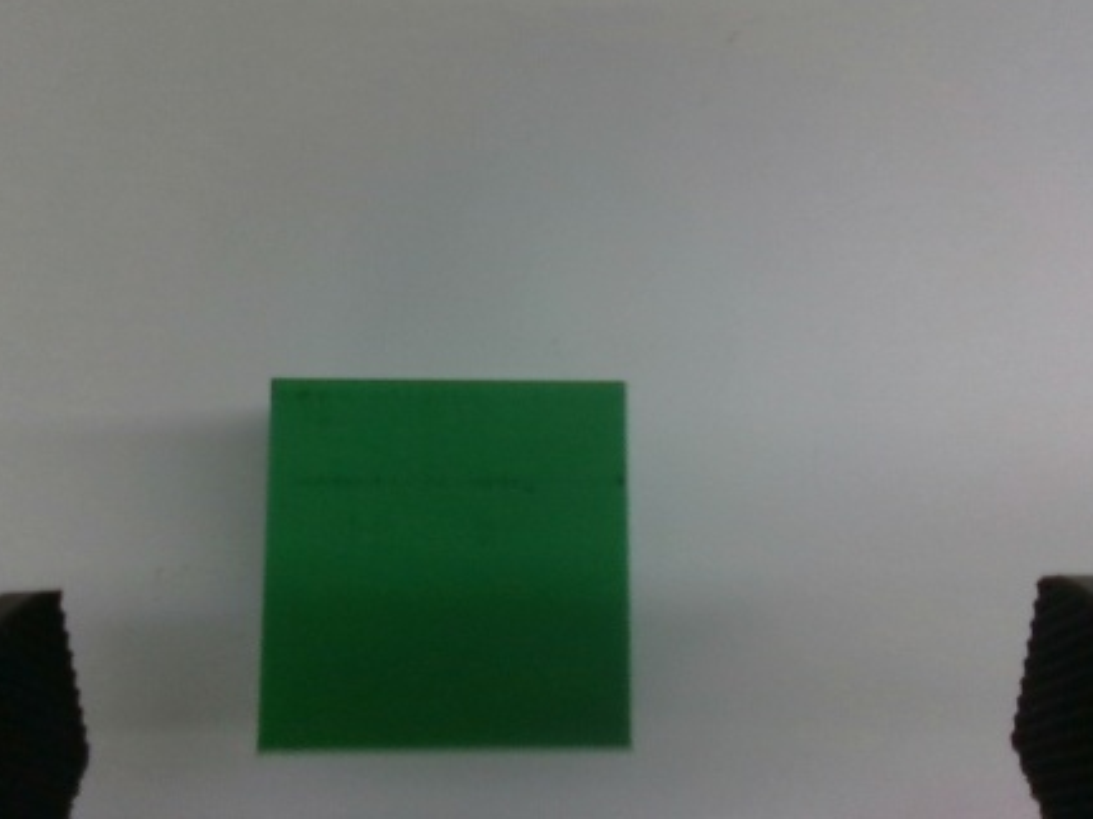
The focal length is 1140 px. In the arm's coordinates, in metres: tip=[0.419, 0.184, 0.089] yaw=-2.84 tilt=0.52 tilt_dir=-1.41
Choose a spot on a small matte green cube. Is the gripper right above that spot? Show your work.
Small matte green cube: at (445, 599)
Going straight down, the gripper lands at: (538, 657)
Offset right in the picture ≈ -0.012 m
Offset up in the picture ≈ 0.007 m
Picture right, in the arm's axes = (cos(yaw), sin(yaw)) = (cos(-2.84), sin(-2.84)) = (-0.955, -0.297)
Picture up, in the arm's axes = (-sin(yaw), cos(yaw)) = (0.297, -0.955)
Move = offset right × picture right + offset up × picture up = -0.012 × (-0.955, -0.297) + 0.007 × (0.297, -0.955) = (0.014, -0.003) m
Target = tip + move = (0.419, 0.184) + (0.014, -0.003) = (0.433, 0.181) m
Distance to move = √(0.014² + (-0.003)²) = 0.014 m
Lined up (within 0.02 m)? 0.014 < 0.02, so yes
